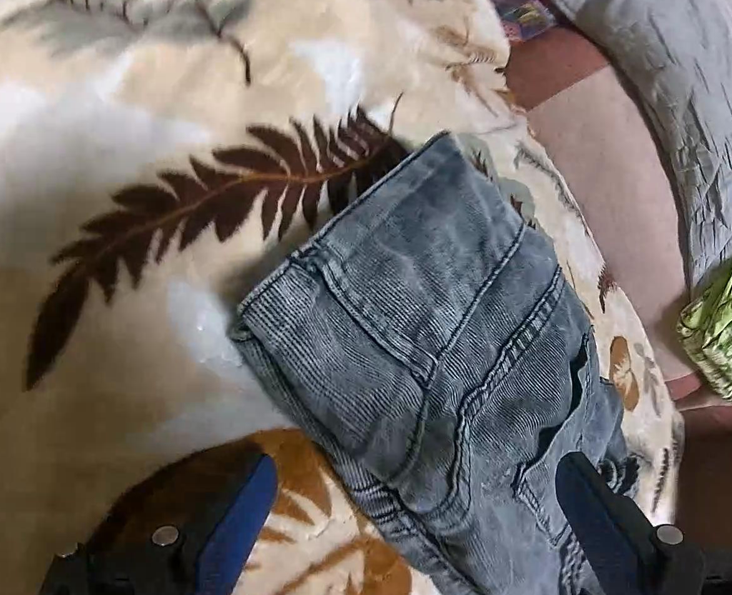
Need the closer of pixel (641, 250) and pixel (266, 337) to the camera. Pixel (266, 337).
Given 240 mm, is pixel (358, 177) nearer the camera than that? Yes.
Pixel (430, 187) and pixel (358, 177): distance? 42 mm.
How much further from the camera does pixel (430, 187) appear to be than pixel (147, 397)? 73 mm.
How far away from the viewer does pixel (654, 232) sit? 503 mm.
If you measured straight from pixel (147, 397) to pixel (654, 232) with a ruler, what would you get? 687 mm.
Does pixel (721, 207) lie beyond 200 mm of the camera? Yes.
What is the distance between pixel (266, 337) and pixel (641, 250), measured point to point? 645 mm.
